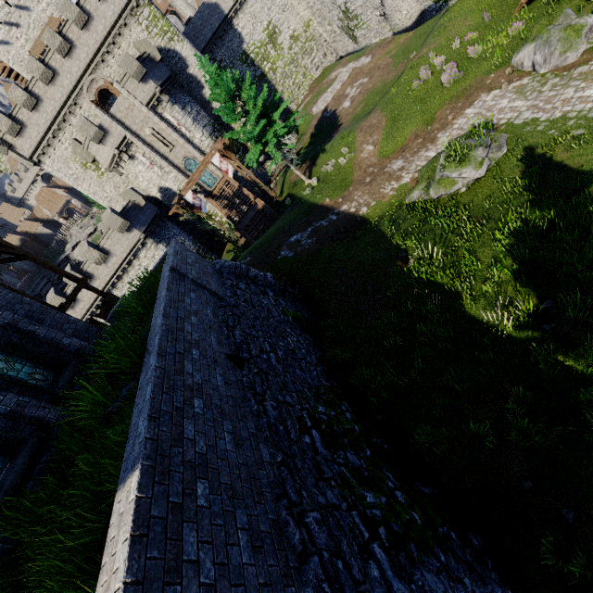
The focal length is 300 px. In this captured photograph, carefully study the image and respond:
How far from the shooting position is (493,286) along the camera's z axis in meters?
8.83

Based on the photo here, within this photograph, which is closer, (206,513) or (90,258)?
(206,513)

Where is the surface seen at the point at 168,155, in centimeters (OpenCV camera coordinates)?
(-1352, -1489, 3123)

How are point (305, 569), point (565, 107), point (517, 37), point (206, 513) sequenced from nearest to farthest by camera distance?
point (206, 513) < point (305, 569) < point (565, 107) < point (517, 37)

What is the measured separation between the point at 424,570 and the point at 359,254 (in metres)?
11.2

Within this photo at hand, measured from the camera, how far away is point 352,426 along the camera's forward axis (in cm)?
735

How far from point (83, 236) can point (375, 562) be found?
73587 millimetres

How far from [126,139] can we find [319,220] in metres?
23.3

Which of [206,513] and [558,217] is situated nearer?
[206,513]

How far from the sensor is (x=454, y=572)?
494cm

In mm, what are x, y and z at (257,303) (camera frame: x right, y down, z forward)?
(-1522, 269, 11461)

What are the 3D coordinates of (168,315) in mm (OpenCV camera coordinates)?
(-2949, 436, 6812)

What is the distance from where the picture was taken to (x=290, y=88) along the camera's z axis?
41844 millimetres

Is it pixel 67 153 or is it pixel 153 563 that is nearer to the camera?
pixel 153 563

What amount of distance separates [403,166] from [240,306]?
13.2 meters

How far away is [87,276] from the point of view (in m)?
29.3

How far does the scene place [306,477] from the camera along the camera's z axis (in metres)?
5.17

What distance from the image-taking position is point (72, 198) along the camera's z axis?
2532 inches

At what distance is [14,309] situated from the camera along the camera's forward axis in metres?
9.99

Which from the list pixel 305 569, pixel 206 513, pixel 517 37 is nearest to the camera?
pixel 206 513

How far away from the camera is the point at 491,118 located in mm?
12820

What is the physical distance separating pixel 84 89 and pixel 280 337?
35.9 meters

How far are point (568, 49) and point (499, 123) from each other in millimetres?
3231
